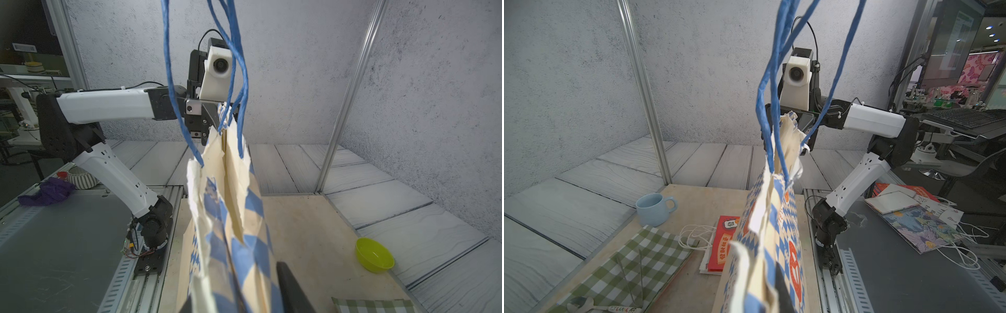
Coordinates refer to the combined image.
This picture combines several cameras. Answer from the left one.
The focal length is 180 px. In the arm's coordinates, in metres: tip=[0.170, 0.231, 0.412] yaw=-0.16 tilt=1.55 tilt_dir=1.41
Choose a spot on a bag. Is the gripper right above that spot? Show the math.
Bag: pixel (231, 217)
Going straight down, the gripper lands at: (249, 266)
Error right in the image ≈ -0.013 m
Error up in the image ≈ 0.013 m
Image right, in the arm's axes = (cos(yaw), sin(yaw)) = (cos(-0.16), sin(-0.16)) = (0.987, -0.159)
Image up, in the arm's axes = (-sin(yaw), cos(yaw)) = (0.159, 0.987)
Move = error right × image right + error up × image up = -0.013 × (0.987, -0.159) + 0.013 × (0.159, 0.987) = (-0.011, 0.015) m
Goal = tip + move = (0.170, 0.231) + (-0.011, 0.015) = (0.159, 0.246) m
Distance to move = √((-0.011)² + 0.015²) = 0.019 m
Lined up (within 0.02 m)? 0.019 < 0.02, so yes
